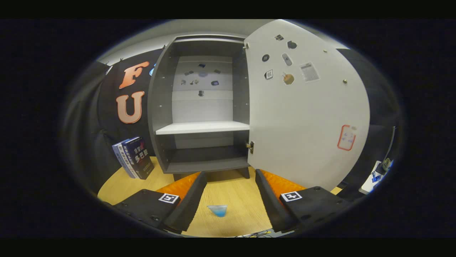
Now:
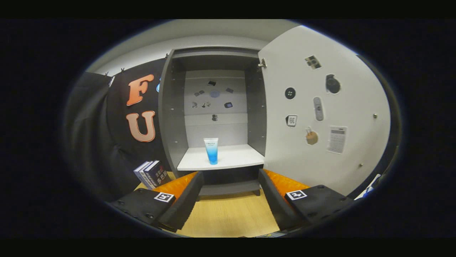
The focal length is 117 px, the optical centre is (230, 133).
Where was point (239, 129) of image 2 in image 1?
[224, 106]
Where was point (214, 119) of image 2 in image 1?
[200, 94]
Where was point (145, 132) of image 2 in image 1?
[132, 113]
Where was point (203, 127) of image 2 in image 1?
[189, 102]
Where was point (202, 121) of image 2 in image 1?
[188, 96]
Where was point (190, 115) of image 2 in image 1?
[177, 91]
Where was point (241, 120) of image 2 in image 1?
[227, 96]
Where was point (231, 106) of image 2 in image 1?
[217, 84]
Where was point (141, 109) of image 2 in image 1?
[131, 91]
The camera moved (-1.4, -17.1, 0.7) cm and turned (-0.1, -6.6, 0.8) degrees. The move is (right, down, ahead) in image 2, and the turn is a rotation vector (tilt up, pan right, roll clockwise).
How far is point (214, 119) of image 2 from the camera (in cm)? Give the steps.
In image 1: (200, 94)
Lens distortion: too large to triangulate
Estimated depth ≈ 68.8 cm
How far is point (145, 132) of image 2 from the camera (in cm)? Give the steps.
In image 1: (132, 113)
Lens distortion: too large to triangulate
Estimated depth ≈ 79.0 cm
